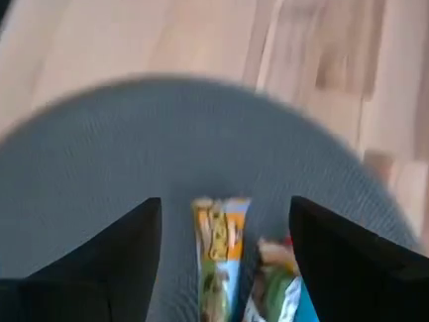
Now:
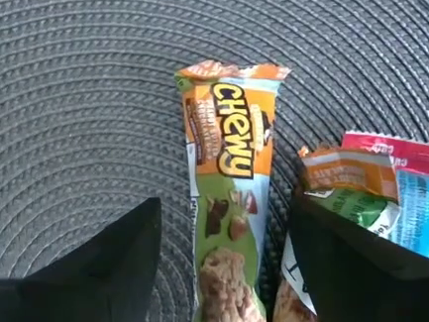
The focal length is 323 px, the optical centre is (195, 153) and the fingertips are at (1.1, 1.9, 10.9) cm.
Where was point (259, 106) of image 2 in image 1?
[233, 221]
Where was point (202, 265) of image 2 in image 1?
[202, 310]
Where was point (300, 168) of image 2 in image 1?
[259, 253]
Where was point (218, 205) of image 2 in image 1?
[209, 275]
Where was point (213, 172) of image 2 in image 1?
[207, 258]
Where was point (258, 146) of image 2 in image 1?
[230, 245]
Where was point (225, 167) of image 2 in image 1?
[212, 256]
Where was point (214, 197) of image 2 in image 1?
[208, 271]
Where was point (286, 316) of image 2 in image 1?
out of view
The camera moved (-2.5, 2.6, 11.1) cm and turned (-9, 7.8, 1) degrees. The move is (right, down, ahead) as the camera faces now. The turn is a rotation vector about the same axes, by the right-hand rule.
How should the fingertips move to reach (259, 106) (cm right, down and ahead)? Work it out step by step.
Match in image 1: (233, 221)
Lens distortion: small
Corrected for the turn = (233, 221) rotated by (9, -7.8, -1) degrees = (189, 169)
Disparity in x = 189 − 259 = -70 px
Pixels from centre = 189 − 195 = -6 px
Depth = (focal length × move right − pixels from centre × move ahead) / disparity = (323 × (-2.5) − (-6) × 11.1) / (-70) = (-807.5 − (-66.6)) / (-70) = -740.9 / (-70) = 10.6 cm
Right of the camera = (x − centre x) × depth / focal length = (259 − 195) × 10.6 / 323 = 2.1 cm
Down from the camera = (y − centre y) × depth / focal length = (106 − 153) × 10.6 / 323 = -1.5 cm
From the fingertips = (right, down, depth) − fingertips = (2.1, -1.5, 10.6) − (1.1, 1.9, 10.9) = (1.0, -3.4, -0.3) cm
Between the fingers? no
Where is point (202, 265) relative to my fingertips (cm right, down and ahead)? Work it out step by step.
Match in image 1: (202, 310)
Lens distortion: small
Corrected for the turn = (202, 310) rotated by (9, -7.8, -1) degrees = (161, 252)
Disparity in x = 161 − 202 = -41 px
Pixels from centre = 161 − 195 = -34 px
Depth = (focal length × move right − pixels from centre × move ahead) / disparity = (323 × (-2.5) − (-34) × 11.1) / (-41) = (-807.5 − (-377.4)) / (-41) = -430.1 / (-41) = 10.5 cm
Right of the camera = (x − centre x) × depth / focal length = (202 − 195) × 10.5 / 323 = 0.2 cm
Down from the camera = (y − centre y) × depth / focal length = (265 − 153) × 10.5 / 323 = 3.6 cm
From the fingertips = (right, down, depth) − fingertips = (0.2, 3.6, 10.5) − (1.1, 1.9, 10.9) = (-0.9, 1.7, -0.4) cm
Between the fingers? maybe
